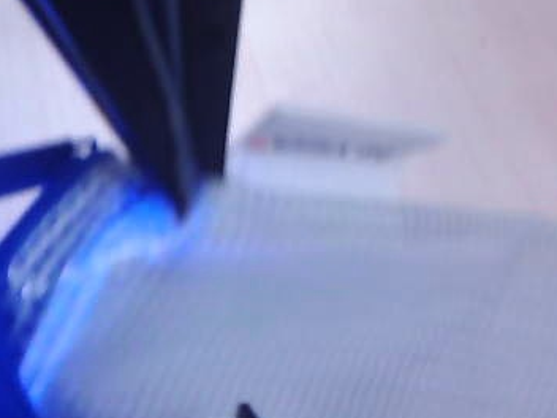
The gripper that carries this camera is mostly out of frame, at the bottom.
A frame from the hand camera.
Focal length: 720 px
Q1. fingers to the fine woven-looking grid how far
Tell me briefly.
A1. 12.4 centimetres in a straight line.

